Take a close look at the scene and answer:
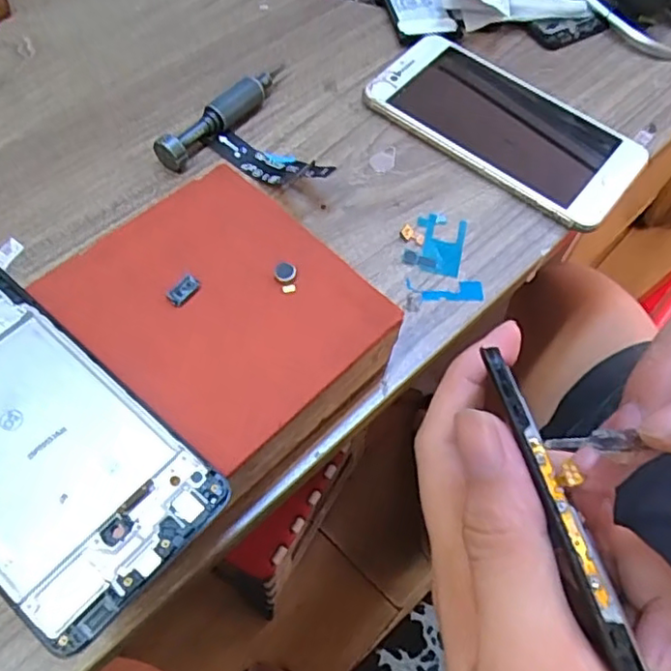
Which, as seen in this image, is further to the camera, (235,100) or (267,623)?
(267,623)

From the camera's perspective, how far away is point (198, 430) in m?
0.226

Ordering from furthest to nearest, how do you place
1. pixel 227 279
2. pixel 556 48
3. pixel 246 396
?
1. pixel 556 48
2. pixel 227 279
3. pixel 246 396

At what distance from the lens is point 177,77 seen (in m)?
0.376

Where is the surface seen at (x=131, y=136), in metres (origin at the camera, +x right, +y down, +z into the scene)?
(-0.114, -0.111, 0.349)

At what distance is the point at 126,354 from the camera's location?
0.779 ft

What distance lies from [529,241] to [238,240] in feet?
0.507

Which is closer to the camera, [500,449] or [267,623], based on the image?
[500,449]

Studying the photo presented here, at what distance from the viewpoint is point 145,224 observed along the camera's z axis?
0.269m

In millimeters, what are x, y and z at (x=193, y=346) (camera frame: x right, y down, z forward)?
(-55, 4, 242)

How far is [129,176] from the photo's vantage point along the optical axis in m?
0.335

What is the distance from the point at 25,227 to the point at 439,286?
0.209 m

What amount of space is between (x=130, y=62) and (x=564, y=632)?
375mm

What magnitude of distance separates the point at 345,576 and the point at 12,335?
79.9 centimetres

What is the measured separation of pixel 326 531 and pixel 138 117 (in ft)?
2.407

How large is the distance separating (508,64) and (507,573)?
0.339 meters

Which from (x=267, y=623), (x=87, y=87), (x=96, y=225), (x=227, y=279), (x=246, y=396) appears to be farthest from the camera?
(x=267, y=623)

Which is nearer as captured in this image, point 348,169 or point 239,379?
point 239,379

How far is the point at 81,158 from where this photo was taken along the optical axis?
1.112 ft

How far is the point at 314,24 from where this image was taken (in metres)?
0.405

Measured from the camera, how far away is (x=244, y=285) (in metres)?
0.257

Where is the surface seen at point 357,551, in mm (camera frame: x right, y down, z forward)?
(33, 328, 949)

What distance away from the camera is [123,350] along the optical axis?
23.8 cm
